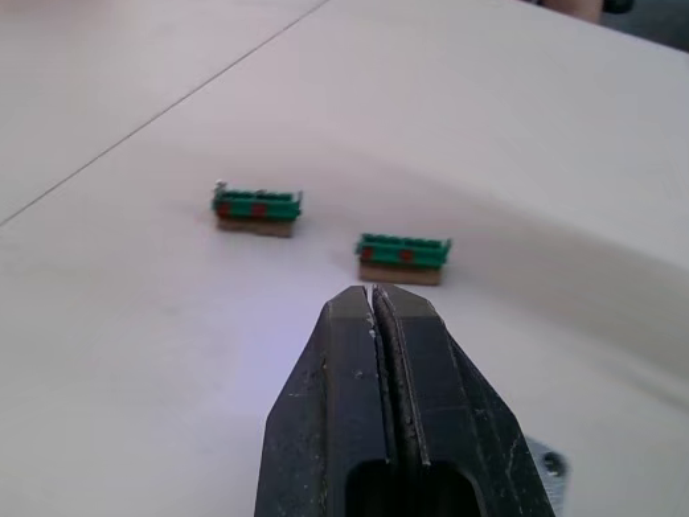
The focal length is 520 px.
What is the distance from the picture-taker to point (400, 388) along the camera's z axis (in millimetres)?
67

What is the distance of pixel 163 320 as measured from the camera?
0.796 feet

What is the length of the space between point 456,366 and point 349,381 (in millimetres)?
15

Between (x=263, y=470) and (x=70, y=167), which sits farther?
(x=70, y=167)

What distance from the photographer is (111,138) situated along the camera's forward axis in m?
0.335

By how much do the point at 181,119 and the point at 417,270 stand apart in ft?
0.652

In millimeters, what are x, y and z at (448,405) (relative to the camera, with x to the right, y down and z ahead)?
(13, 18, 64)

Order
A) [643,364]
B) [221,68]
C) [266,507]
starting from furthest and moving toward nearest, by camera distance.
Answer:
[221,68] > [643,364] > [266,507]

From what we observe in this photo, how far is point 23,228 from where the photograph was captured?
27.2cm

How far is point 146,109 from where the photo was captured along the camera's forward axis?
14.25 inches

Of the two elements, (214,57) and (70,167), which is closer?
(70,167)

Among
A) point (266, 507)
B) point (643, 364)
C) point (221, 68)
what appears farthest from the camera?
point (221, 68)

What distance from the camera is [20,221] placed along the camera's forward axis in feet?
0.901

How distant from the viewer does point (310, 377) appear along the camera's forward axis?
0.229ft

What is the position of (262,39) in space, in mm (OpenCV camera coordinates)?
(-72, -194, 457)

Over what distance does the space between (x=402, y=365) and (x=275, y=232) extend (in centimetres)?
22.4

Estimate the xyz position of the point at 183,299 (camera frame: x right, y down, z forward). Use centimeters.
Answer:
(-7.9, 2.0, 25.3)

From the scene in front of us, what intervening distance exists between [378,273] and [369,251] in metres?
0.012

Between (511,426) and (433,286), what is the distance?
0.217 metres

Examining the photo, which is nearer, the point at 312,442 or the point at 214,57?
the point at 312,442

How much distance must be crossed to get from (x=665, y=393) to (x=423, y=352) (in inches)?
9.54

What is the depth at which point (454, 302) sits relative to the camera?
27.5cm

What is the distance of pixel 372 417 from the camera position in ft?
0.206
